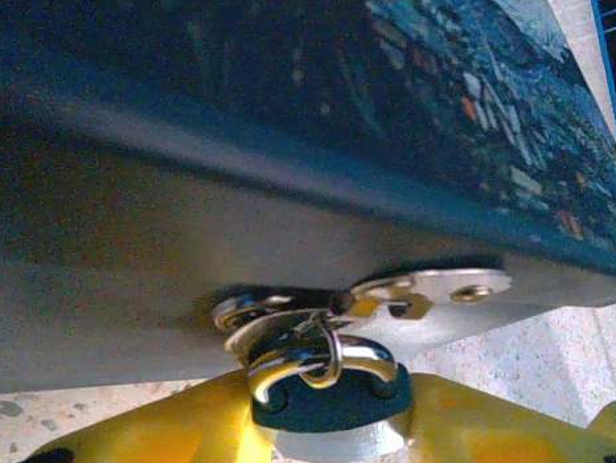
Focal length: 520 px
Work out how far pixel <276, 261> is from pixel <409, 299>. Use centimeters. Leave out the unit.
2.5

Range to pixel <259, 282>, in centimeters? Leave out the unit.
6.8

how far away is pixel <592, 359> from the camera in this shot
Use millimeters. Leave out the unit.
384

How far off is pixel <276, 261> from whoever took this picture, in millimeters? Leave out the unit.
61

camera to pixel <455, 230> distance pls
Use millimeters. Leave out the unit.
60

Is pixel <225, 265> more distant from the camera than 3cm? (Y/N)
Y

